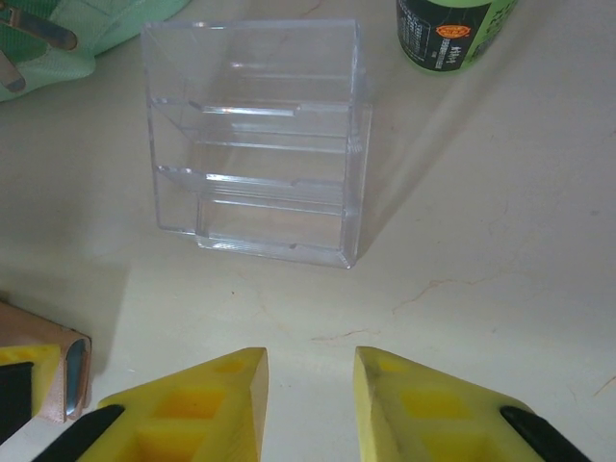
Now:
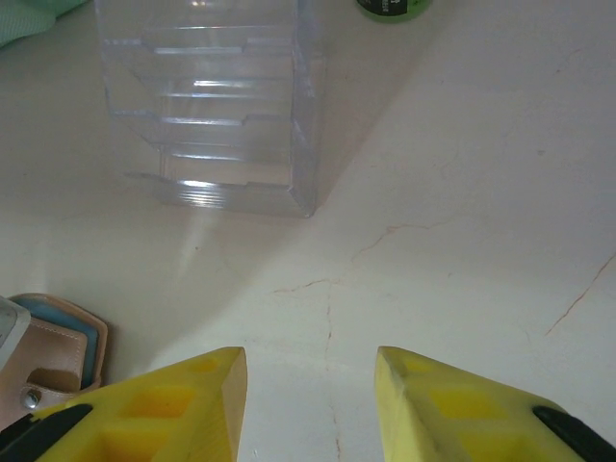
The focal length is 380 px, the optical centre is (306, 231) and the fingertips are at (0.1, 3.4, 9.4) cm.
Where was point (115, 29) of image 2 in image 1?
[165, 88]
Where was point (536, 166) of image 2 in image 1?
[589, 227]
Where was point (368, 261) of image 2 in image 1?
[409, 313]
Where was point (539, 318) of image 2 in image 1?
[587, 378]
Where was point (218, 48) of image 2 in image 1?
[268, 110]
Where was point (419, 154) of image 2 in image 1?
[466, 209]
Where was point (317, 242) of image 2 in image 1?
[357, 293]
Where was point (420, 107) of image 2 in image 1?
[469, 161]
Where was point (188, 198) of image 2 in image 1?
[227, 245]
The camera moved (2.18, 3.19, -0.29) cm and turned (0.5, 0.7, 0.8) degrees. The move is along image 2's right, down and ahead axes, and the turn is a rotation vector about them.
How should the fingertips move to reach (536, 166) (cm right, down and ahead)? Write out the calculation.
Match in image 1: (589, 227)
Lens distortion: small
Without the rotation = (589, 227) rotated by (-0.5, -0.7, -0.8) degrees = (582, 226)
Parallax in y = 226 - 166 = 60 px
Pixels from centre = 226 - 231 = -5 px
Depth = (focal length × move down - pixels from centre × move ahead) / parallax = (380 × 3.19 - (-5) × (-0.29)) / 60 = (1212.2 - 1.45) / 60 = 1210.75 / 60 = 20.2 cm
Right of the camera ≈ 12.4 cm
Down from the camera ≈ -3.5 cm
From the fingertips = (right, down, depth) - fingertips = (12.4, -3.5, 20.2) - (0.1, 3.4, 9.4) = (12.3, -6.9, 10.8) cm
Would closing now pinch that exact spot? no
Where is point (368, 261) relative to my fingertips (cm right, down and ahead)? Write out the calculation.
Match in image 1: (409, 313)
Lens distortion: small
Without the rotation = (409, 313) rotated by (-0.5, -0.7, -0.8) degrees = (405, 315)
Parallax in y = 315 - 261 = 54 px
Pixels from centre = 315 - 231 = 84 px
Depth = (focal length × move down - pixels from centre × move ahead) / parallax = (380 × 3.19 - 84 × (-0.29)) / 54 = (1212.2 - (-24.36)) / 54 = 1236.56 / 54 = 22.9 cm
Right of the camera = (x - centre x) × depth / focal length = (368 - 306) × 22.9 / 380 = 3.7 cm
Down from the camera = (y - centre y) × depth / focal length = (261 - 231) × 22.9 / 380 = 1.8 cm
From the fingertips = (right, down, depth) - fingertips = (3.7, 1.8, 22.9) - (0.1, 3.4, 9.4) = (3.6, -1.6, 13.5) cm
Would closing now pinch that exact spot? no
